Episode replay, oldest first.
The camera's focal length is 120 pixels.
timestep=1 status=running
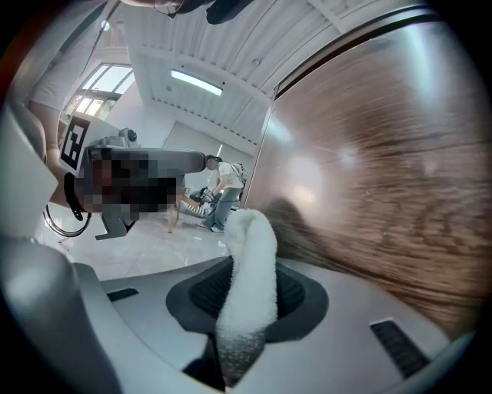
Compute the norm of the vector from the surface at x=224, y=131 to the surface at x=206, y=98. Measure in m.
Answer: about 1.38 m
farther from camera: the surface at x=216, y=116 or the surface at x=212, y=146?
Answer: the surface at x=212, y=146
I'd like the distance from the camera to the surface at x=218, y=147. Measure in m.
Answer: about 4.06 m
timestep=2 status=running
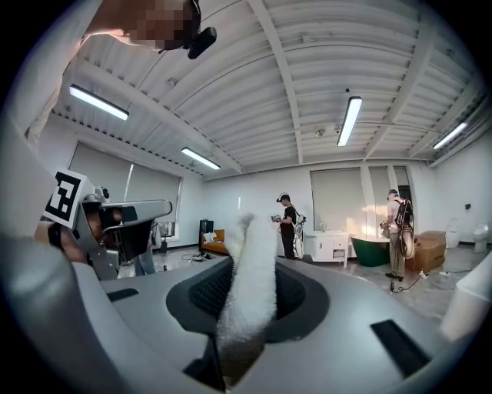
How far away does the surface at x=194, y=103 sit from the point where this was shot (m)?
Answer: about 1.57 m
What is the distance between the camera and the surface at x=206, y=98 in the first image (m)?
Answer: about 2.51 m
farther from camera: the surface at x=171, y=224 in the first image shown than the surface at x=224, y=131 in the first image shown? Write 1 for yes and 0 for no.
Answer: 0
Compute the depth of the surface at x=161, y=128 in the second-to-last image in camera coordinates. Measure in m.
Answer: about 2.97 m
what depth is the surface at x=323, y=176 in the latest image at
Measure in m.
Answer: about 3.09 m
